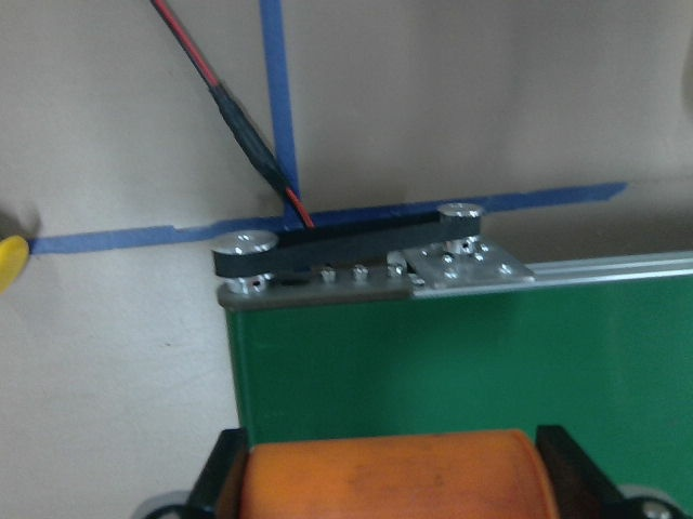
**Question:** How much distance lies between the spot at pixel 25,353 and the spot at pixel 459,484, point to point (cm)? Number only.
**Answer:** 25.6

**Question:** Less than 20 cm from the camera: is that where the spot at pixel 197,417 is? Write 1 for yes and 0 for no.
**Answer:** 0

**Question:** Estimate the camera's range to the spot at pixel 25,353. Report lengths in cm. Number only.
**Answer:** 27.9

